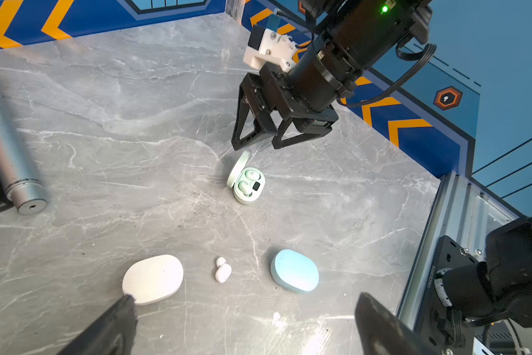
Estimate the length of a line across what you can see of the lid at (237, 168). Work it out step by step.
True size ≈ 5.5 cm
Opposite edges: (227, 185), (248, 152)
Size in pixels = sqrt((248 - 227)^2 + (185 - 152)^2) = 39 px
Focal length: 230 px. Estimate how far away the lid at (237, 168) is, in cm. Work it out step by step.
Depth = focal length * true size / size in pixels = 230 * 5.5 / 39 = 32.4 cm
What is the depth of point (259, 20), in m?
0.68
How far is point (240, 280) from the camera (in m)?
0.28
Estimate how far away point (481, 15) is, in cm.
39.9
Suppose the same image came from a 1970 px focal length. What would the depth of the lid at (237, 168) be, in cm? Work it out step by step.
Depth = focal length * true size / size in pixels = 1970 * 5.5 / 39 = 277.8 cm
